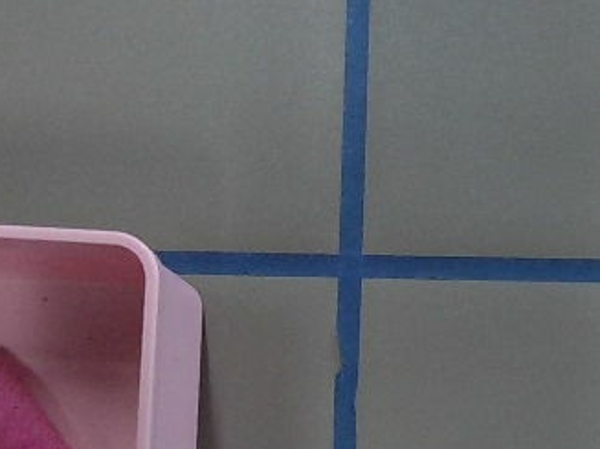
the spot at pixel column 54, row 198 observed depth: 38.4cm
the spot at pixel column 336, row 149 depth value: 37.3cm
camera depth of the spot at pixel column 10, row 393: 35.9cm
